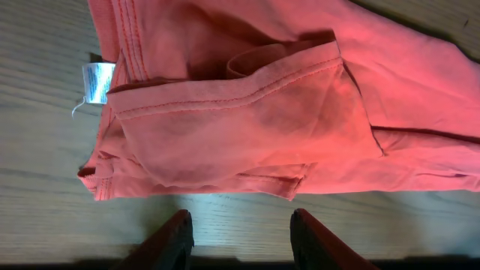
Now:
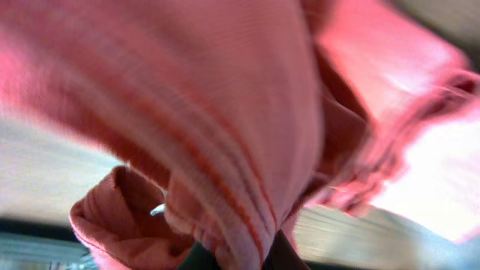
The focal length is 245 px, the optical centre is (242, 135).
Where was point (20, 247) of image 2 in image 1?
out of view
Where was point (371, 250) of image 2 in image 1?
[378, 238]
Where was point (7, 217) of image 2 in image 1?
out of view
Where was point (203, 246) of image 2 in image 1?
on the gripper
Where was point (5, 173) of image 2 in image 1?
out of view
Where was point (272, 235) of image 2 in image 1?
on the gripper
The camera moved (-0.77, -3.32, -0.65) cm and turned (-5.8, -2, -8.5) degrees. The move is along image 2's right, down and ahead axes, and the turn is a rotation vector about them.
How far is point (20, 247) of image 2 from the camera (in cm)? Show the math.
Match in image 1: out of view, so can't triangulate
Depth ≈ 29.3 cm
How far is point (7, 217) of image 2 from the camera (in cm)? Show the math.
Match in image 1: out of view, so can't triangulate
Depth ≈ 27.8 cm
